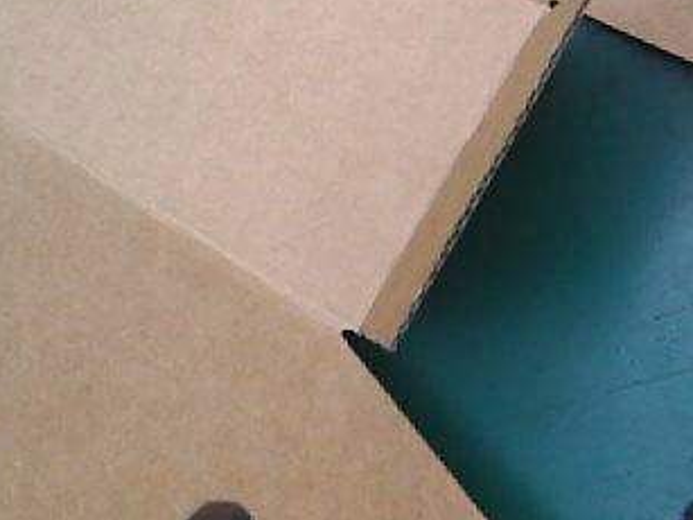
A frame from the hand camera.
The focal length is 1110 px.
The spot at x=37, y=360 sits 34.2 cm from the camera.
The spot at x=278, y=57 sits 31.3 cm from the camera.
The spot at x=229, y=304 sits 30.7 cm from the camera.
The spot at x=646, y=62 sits 27.2 cm from the camera.
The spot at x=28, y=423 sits 34.5 cm from the camera.
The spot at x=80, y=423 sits 33.4 cm from the camera.
